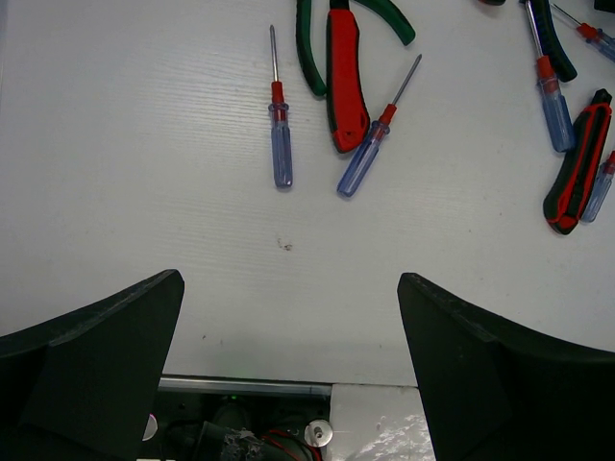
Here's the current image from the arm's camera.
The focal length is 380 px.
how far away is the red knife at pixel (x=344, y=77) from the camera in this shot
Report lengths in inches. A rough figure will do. around 14in
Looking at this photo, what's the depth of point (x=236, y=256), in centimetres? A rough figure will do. around 37cm
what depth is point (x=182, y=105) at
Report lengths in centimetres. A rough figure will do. around 36cm
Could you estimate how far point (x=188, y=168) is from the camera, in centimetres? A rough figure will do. around 36cm
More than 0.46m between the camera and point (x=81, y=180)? no
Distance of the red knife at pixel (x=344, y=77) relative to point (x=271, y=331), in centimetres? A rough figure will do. around 26cm
